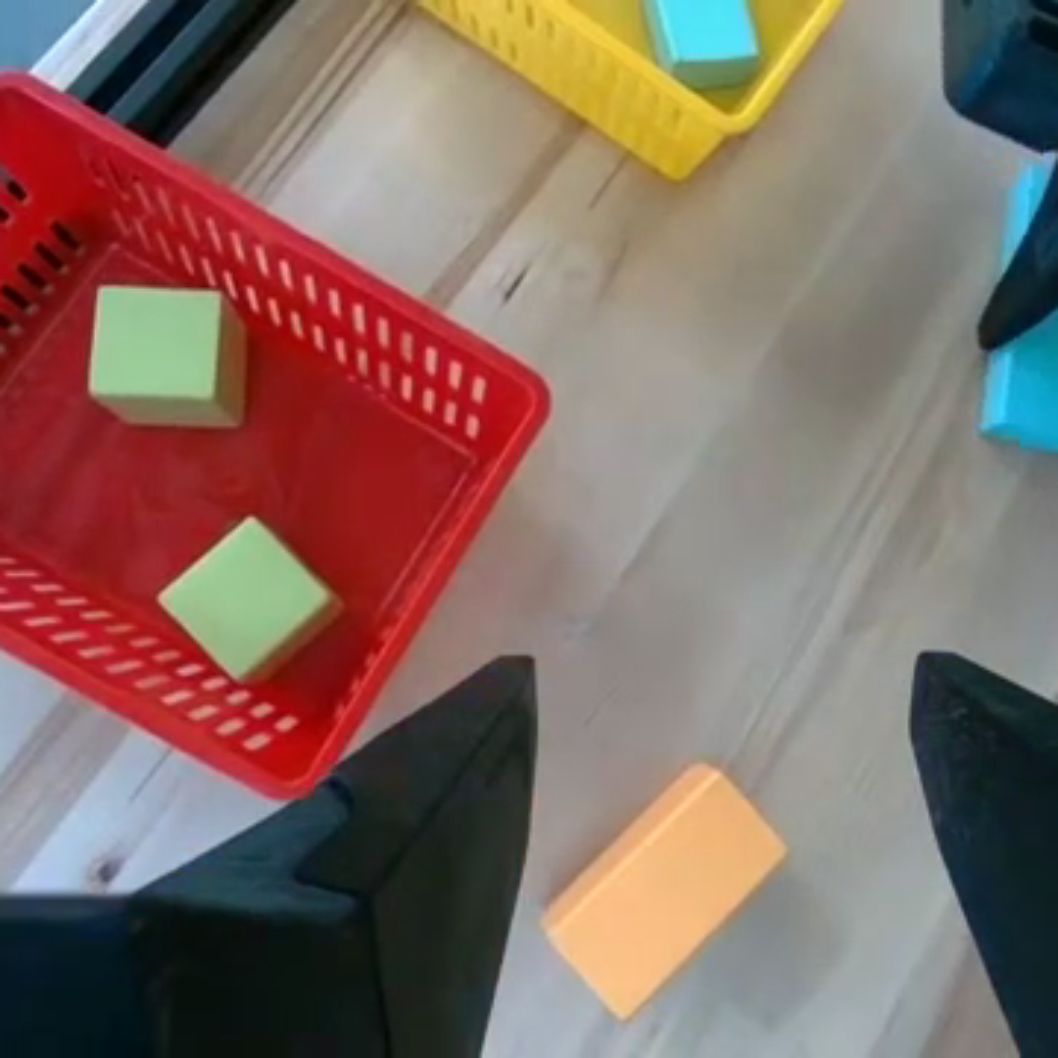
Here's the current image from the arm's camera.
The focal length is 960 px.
Question: How long is the orange block near [665, 883] at its longest point (millimetres)?
Answer: 60mm

Question: How far should the jaws open to grab the orange block near [665, 883] (millimetres)?
Answer: 33mm

Question: Width of the light yellow-green block near [248, 601] please. In millimetres, please.
Answer: 30mm

Question: What's the depth to the orange block near [665, 883] (millimetres)?
Answer: 244mm

Question: What depth does the camera see the light yellow-green block near [248, 601] at (millimetres)?
Answer: 235mm

